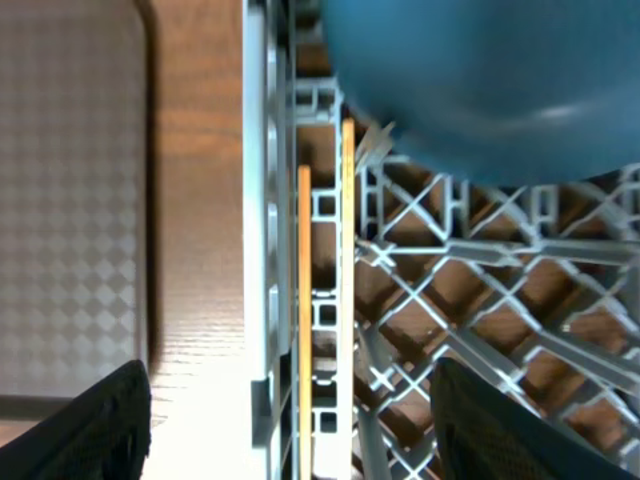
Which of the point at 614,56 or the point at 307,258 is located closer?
the point at 614,56

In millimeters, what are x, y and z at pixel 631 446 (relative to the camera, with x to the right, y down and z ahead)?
(179, 119, 266)

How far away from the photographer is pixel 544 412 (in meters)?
0.281

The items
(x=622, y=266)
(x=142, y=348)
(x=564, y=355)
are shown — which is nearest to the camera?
(x=564, y=355)

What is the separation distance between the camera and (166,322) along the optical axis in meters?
0.287

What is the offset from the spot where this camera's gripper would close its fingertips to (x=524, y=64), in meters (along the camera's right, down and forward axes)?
(0.088, -0.103, 0.081)

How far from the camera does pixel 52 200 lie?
28.4 centimetres

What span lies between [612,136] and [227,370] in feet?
0.801

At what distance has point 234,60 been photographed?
0.283 meters

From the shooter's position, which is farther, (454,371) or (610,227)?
(610,227)

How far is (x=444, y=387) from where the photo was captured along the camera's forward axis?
86mm

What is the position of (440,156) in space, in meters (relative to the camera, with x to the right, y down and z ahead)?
(0.055, -0.039, 0.206)

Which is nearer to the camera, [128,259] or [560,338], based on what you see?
[560,338]

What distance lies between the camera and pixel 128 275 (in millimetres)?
285

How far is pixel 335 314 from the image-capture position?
27.4 cm

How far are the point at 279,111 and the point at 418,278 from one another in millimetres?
135

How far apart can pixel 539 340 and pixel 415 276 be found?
0.261 feet

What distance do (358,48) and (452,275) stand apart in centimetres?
15.4

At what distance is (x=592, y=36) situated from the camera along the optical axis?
0.562 feet

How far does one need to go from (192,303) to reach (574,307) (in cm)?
23.6

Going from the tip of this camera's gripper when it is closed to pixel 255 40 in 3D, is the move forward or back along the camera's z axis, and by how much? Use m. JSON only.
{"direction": "forward", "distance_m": 0.089}

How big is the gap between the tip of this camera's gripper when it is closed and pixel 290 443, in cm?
19.0

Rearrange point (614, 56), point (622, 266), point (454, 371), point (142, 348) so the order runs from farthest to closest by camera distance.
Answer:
point (142, 348) > point (622, 266) > point (614, 56) > point (454, 371)

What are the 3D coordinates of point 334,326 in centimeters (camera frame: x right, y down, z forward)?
(0.8, 5.3, 26.8)

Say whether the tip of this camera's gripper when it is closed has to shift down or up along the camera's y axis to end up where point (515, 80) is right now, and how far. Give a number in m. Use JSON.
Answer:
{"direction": "up", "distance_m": 0.097}

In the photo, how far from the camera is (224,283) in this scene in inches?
11.26

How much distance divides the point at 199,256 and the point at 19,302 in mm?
135
